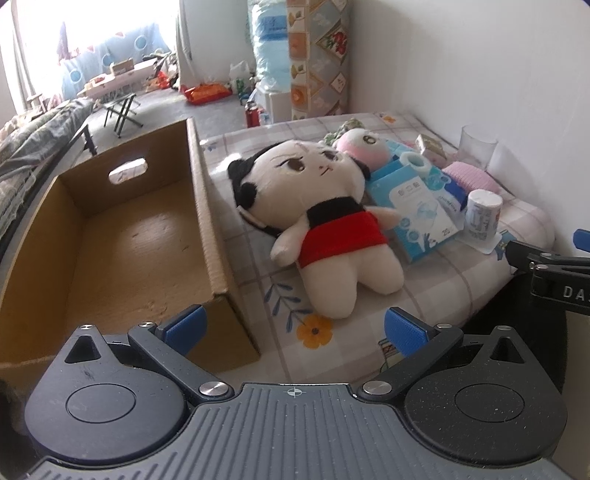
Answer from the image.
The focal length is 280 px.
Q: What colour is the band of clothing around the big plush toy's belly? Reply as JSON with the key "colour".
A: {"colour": "red"}
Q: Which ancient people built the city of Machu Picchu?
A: The Inca built Machu Picchu in the 15th century.
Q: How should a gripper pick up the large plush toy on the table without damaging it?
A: Grip it gently around its soft body and lift slowly, so the fabric and seams aren't pulled.
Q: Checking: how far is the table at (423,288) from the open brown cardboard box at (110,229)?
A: Roughly 0.461 metres
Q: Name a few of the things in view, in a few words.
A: Cardboard box, plush toys, clear cup, wrapped roll, patterned tablecloth, gripper
